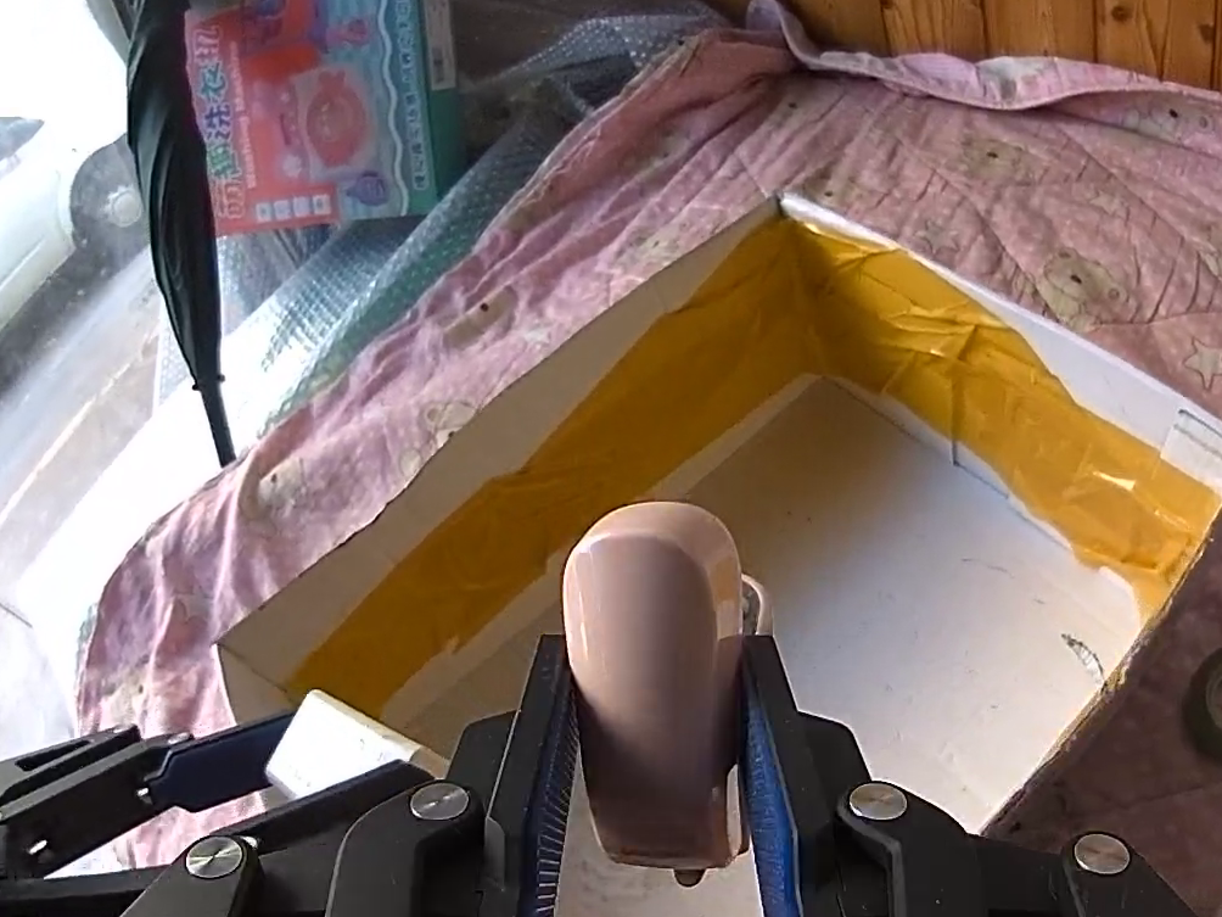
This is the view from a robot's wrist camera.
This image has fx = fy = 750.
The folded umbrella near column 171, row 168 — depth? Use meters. 0.50 m from the camera.
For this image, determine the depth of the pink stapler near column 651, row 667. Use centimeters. 10 cm from the camera.
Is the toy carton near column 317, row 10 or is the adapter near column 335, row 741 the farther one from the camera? The toy carton is deeper.
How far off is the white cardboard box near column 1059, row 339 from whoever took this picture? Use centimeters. Depth: 22 cm.
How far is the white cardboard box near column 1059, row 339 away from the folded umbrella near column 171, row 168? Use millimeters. About 638 mm.
